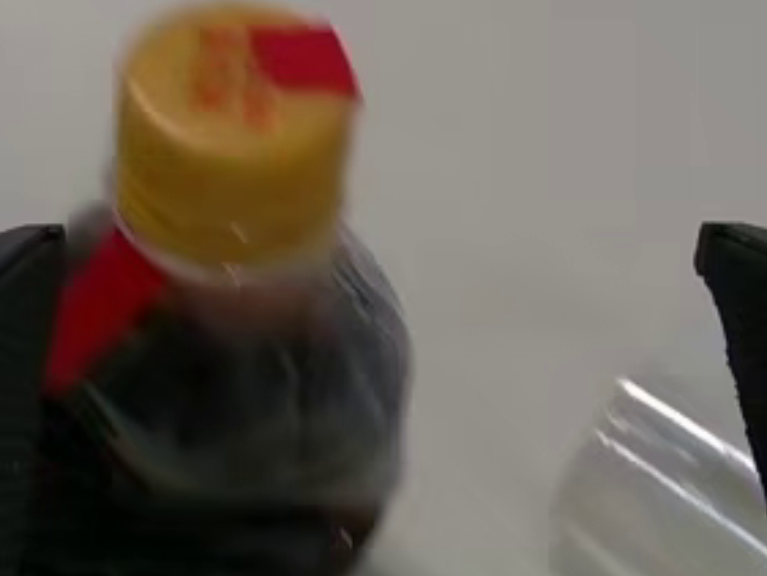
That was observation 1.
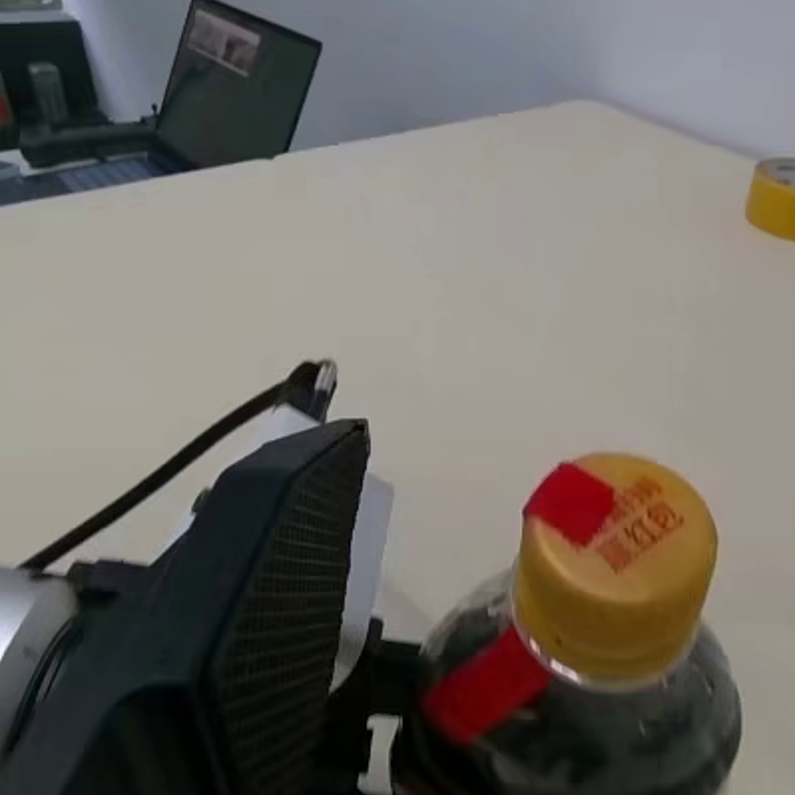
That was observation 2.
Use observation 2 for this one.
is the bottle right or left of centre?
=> right
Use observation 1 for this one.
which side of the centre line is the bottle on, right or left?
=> left
